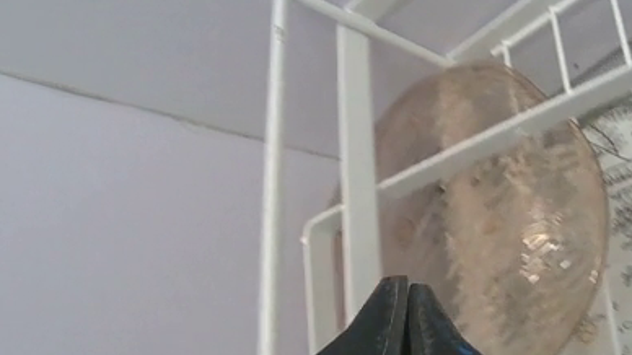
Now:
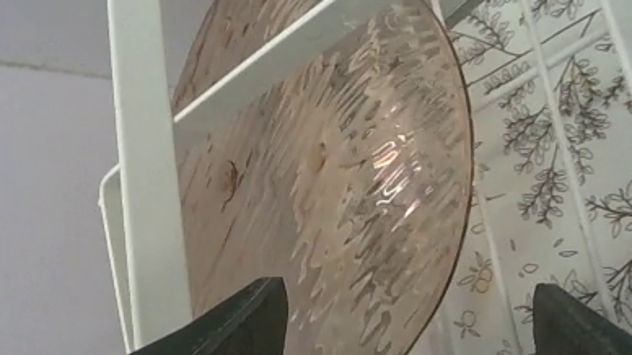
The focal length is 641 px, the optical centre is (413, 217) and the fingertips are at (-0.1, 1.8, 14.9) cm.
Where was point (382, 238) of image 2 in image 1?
[522, 297]
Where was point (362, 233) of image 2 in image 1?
[508, 290]
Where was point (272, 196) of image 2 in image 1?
[442, 250]
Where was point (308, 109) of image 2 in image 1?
[477, 193]
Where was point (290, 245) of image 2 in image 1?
[451, 289]
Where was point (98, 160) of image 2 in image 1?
[301, 208]
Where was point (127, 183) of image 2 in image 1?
[349, 230]
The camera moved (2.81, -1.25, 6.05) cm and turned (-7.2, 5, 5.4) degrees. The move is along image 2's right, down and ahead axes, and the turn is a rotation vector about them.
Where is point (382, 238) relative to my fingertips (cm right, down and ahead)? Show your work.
In image 1: (522, 297)
Lens distortion: small
Without the rotation = (522, 297) rotated by (7.2, -5, -5.4) degrees = (468, 208)
Disparity in x = 468 − 382 = 86 px
Pixels from centre = 468 − 413 = 55 px
Depth = (focal length × move right − pixels from centre × move ahead) / disparity = (641 × 2.81 − 55 × 6.05) / 86 = (1801.21 − 332.75) / 86 = 1468.46 / 86 = 17.1 cm
Right of the camera = (x − centre x) × depth / focal length = (382 − 413) × 17.1 / 641 = -0.8 cm
Down from the camera = (y − centre y) × depth / focal length = (238 − 217) × 17.1 / 641 = 0.6 cm
From the fingertips = (right, down, depth) − fingertips = (-0.8, 0.6, 17.1) − (-0.1, 1.8, 14.9) = (-0.7, -1.2, 2.2) cm
Between the fingers? no
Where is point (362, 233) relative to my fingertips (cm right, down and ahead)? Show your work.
In image 1: (508, 290)
Lens distortion: small
Without the rotation = (508, 290) rotated by (7.2, -5, -5.4) degrees = (454, 202)
Disparity in x = 454 − 362 = 92 px
Pixels from centre = 454 − 413 = 41 px
Depth = (focal length × move right − pixels from centre × move ahead) / disparity = (641 × 2.81 − 41 × 6.05) / 92 = (1801.21 − 248.05) / 92 = 1553.16 / 92 = 16.9 cm
Right of the camera = (x − centre x) × depth / focal length = (362 − 413) × 16.9 / 641 = -1.3 cm
Down from the camera = (y − centre y) × depth / focal length = (233 − 217) × 16.9 / 641 = 0.4 cm
From the fingertips = (right, down, depth) − fingertips = (-1.3, 0.4, 16.9) − (-0.1, 1.8, 14.9) = (-1.2, -1.4, 2.0) cm
Between the fingers? no
